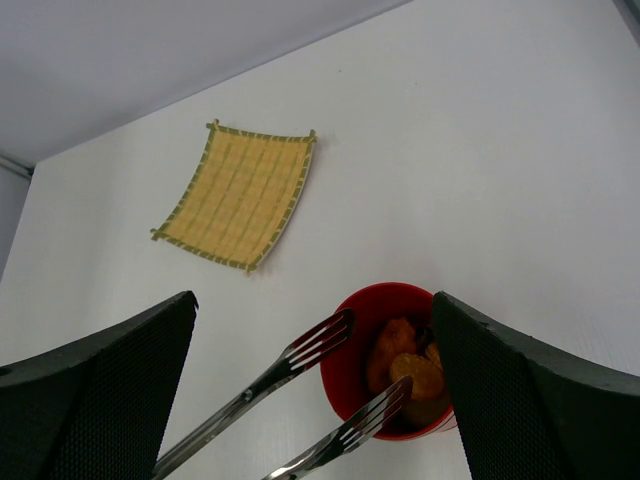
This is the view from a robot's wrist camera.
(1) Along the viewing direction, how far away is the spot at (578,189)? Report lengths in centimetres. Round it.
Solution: About 40 cm.
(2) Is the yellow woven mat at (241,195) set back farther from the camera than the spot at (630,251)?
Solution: Yes.
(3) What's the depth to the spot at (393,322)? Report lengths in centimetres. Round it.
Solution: About 37 cm.
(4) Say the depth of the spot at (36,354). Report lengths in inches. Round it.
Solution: About 26 in.
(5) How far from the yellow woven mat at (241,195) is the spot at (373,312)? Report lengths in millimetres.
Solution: About 325 mm.
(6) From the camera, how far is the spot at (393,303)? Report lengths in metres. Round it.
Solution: About 0.34 m.
